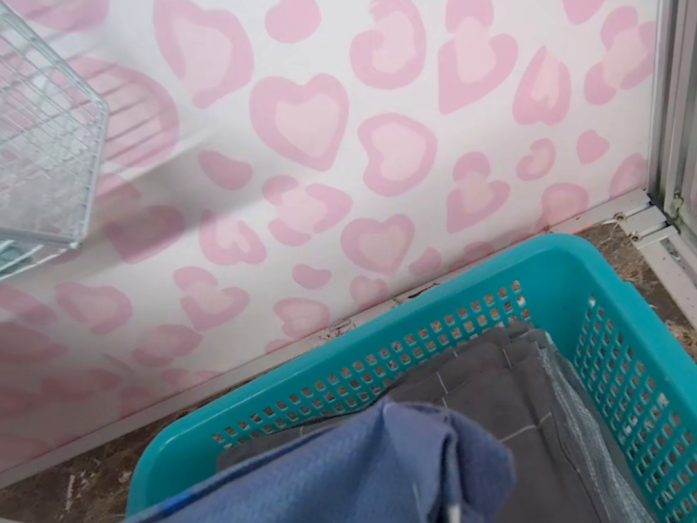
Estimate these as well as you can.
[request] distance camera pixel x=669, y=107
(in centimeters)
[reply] 33.2 cm from the camera.
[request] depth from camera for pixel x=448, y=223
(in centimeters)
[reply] About 42.5 cm from the camera.
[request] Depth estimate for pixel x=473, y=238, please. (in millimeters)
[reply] That's 439 mm.
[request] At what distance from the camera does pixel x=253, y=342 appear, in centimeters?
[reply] I'd say 51.4 cm.
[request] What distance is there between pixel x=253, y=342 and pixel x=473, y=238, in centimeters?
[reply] Close to 26.7 cm.
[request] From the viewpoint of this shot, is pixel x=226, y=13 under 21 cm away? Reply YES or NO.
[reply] NO
